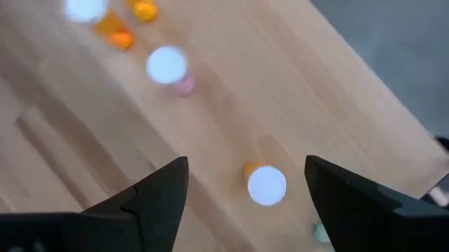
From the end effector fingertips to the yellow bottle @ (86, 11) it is 0.160 meters.
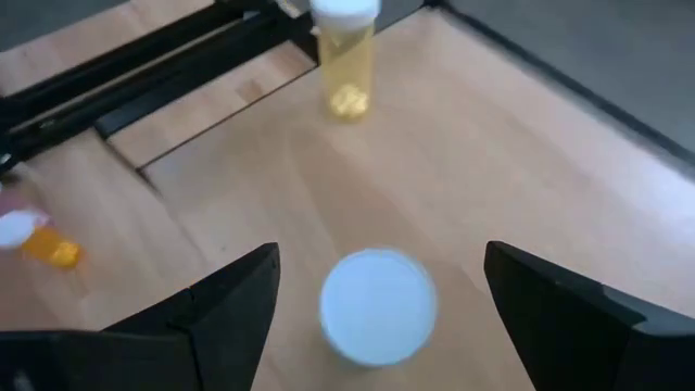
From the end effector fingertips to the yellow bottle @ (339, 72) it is 0.092 meters.
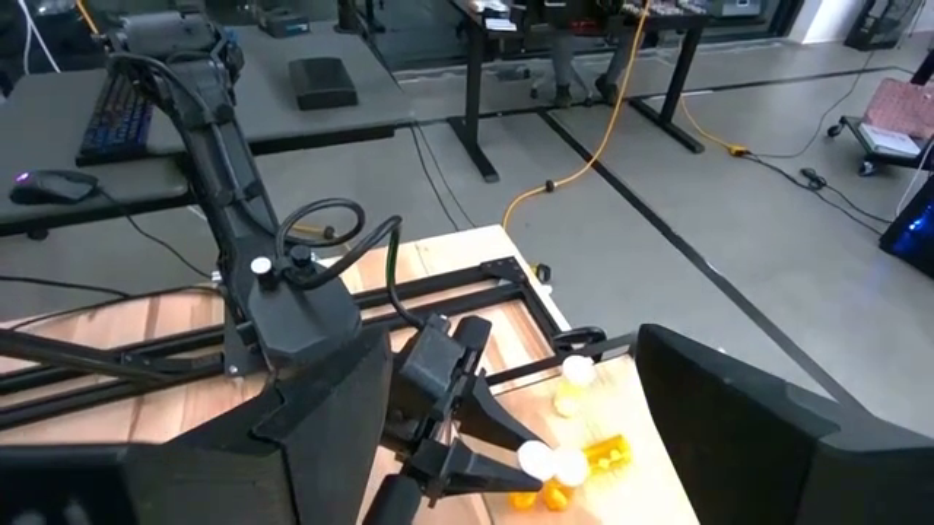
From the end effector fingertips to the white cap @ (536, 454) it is 0.263 meters.
